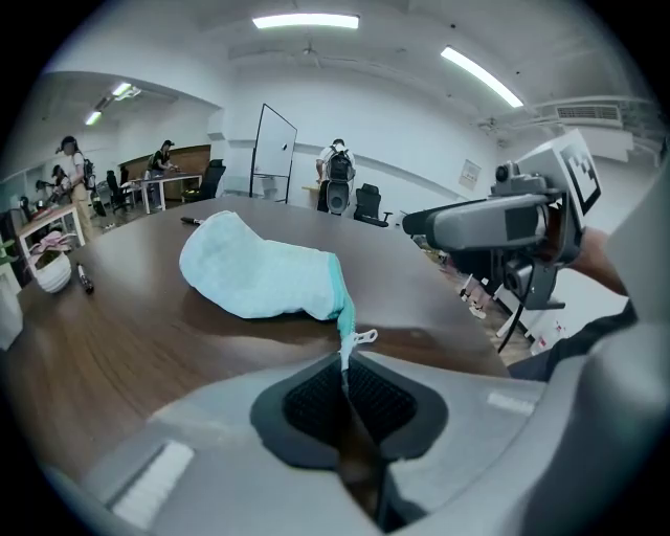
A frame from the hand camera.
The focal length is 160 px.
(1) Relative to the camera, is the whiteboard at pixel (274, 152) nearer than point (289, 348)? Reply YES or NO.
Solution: NO
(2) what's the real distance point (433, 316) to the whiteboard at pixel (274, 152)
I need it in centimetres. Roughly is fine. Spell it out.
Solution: Two hundred sixty-four centimetres
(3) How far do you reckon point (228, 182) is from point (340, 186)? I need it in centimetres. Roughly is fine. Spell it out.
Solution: One hundred ninety-four centimetres
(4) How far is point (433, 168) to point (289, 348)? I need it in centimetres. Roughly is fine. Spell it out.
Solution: Three hundred fifty-six centimetres
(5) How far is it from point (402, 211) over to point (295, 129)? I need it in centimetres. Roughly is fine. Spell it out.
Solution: Two hundred forty-six centimetres
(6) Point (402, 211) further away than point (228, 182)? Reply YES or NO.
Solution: YES
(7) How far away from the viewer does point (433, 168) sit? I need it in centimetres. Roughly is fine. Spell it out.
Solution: Two hundred thirty-nine centimetres
